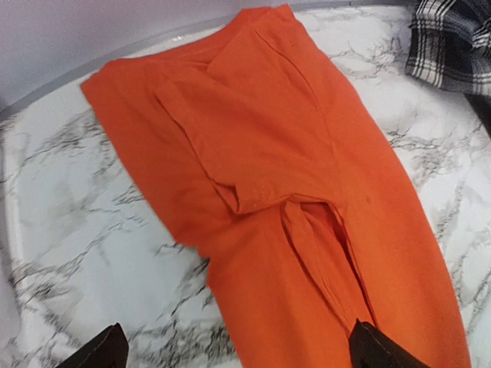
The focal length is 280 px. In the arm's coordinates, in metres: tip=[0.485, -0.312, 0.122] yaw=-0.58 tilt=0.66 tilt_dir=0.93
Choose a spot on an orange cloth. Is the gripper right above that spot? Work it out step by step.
Orange cloth: pixel (252, 148)
Where the gripper would land: (232, 303)
Offset right in the picture ~ 0.018 m
Offset up in the picture ~ 0.122 m
Picture right, in the arm's axes = (cos(yaw), sin(yaw)) = (cos(-0.58), sin(-0.58)) = (0.836, -0.548)
Picture up, in the arm's axes = (-sin(yaw), cos(yaw)) = (0.548, 0.836)
Move = offset right * picture right + offset up * picture up = 0.018 * (0.836, -0.548) + 0.122 * (0.548, 0.836) = (0.082, 0.092) m
Goal = tip + move = (0.485, -0.312) + (0.082, 0.092) = (0.567, -0.220) m
Distance to move = sqrt(0.082**2 + 0.092**2) = 0.123 m
Lined up (within 0.02 m)? 0.123 >= 0.02, so no
